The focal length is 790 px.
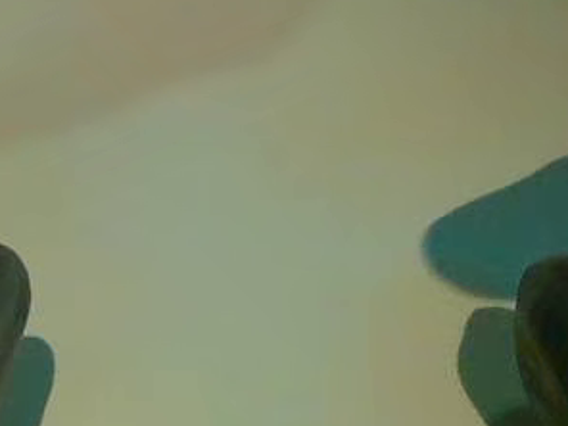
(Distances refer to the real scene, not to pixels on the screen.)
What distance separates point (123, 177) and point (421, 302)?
0.226ft

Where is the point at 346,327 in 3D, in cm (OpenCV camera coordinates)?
(0.9, 1.7, 11.9)

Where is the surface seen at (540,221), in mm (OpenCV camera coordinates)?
(38, 1, 120)

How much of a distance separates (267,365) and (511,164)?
0.050 m

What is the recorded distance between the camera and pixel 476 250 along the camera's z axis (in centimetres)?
12.1

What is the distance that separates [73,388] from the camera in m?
0.124

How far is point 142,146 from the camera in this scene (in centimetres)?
16.2

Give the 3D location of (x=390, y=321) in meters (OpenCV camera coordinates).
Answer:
(0.015, 0.016, 0.118)

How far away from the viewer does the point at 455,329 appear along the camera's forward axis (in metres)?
0.114

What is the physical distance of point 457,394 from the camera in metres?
0.108

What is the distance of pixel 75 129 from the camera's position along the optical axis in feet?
0.567

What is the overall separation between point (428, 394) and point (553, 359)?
0.023 metres

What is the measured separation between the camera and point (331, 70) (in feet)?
0.509

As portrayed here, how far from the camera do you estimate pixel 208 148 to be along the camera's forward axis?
15.4 centimetres

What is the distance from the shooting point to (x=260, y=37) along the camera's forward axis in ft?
0.556
